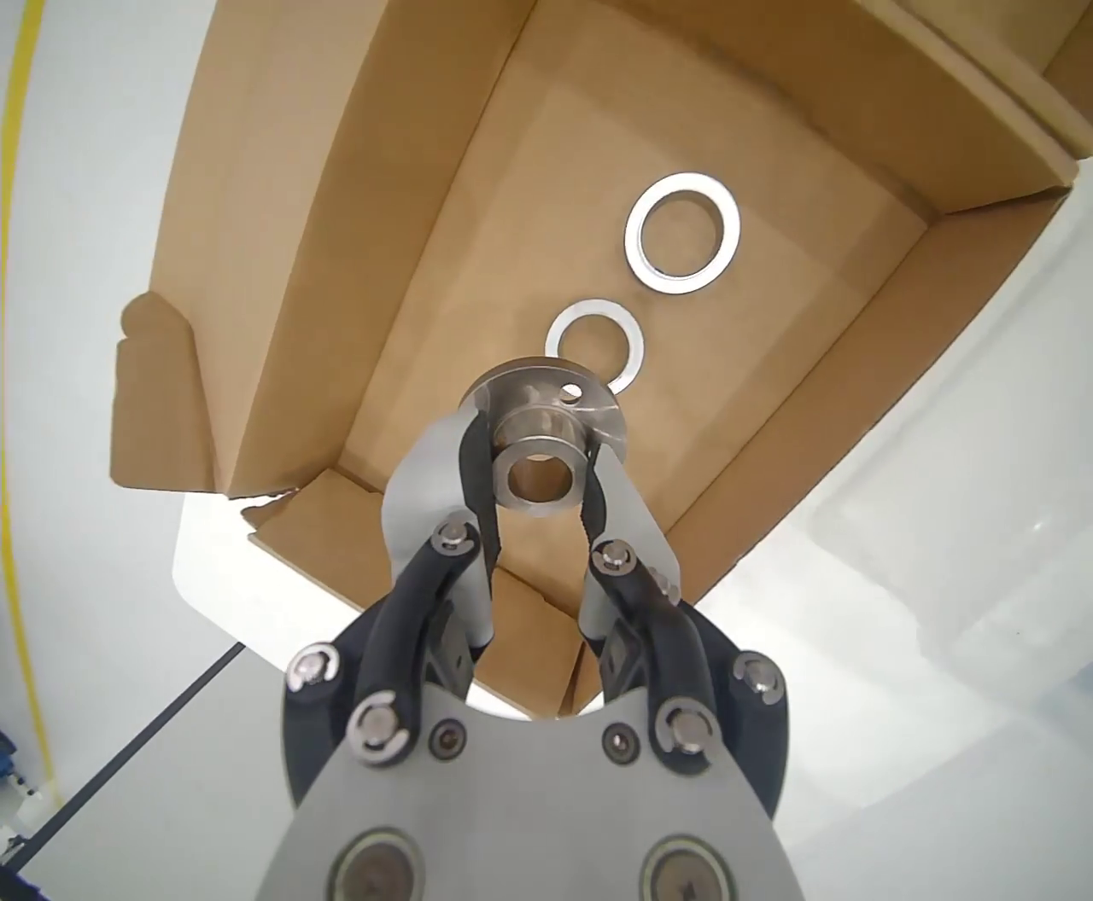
The round metal flanged bushing near column 696, row 186 has a width of 5.0 cm.
In this image, the depth of the round metal flanged bushing near column 696, row 186 is roughly 17.2 cm.
